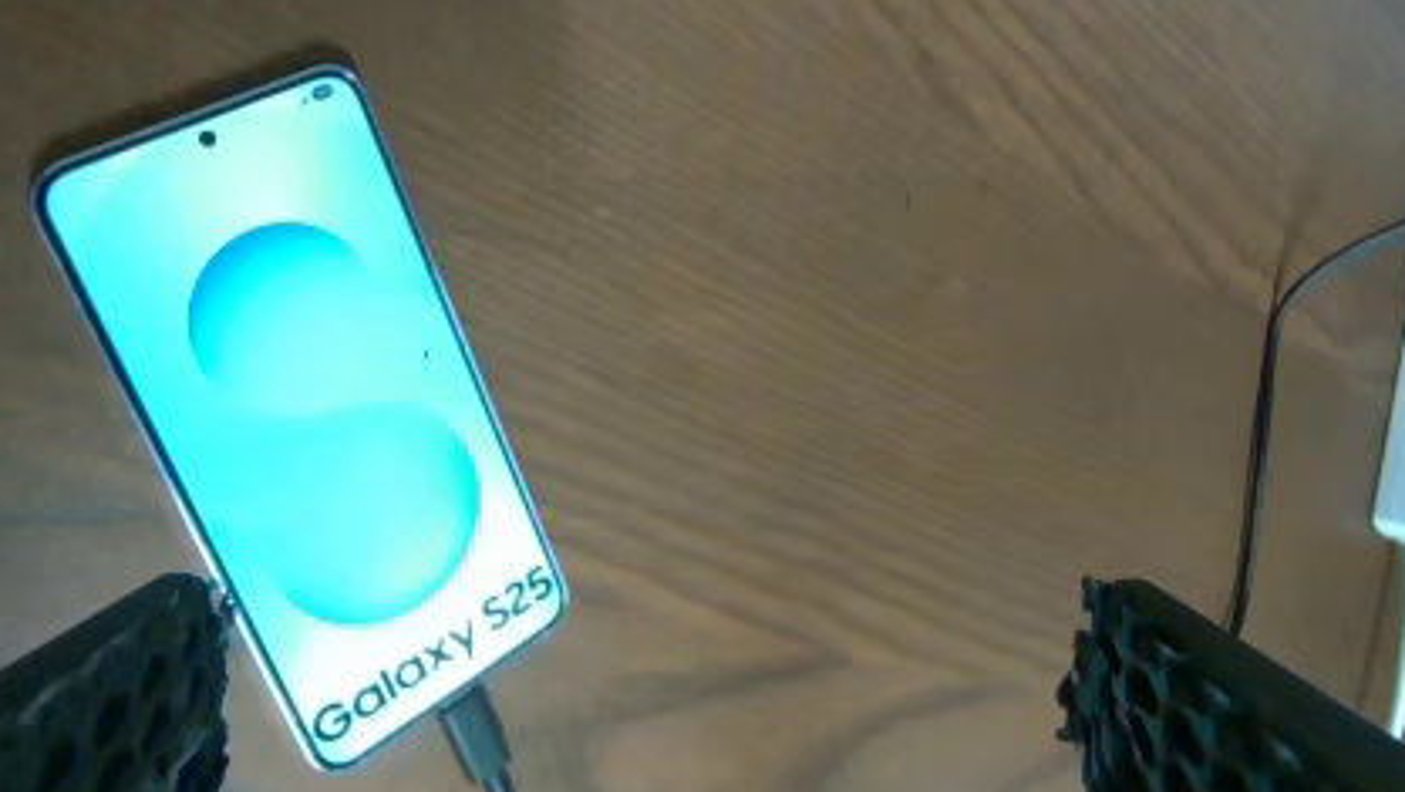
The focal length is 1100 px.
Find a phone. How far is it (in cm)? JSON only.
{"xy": [227, 224], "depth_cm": 22.4}
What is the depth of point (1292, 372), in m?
0.516
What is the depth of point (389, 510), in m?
0.247
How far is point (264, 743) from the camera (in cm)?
24.0
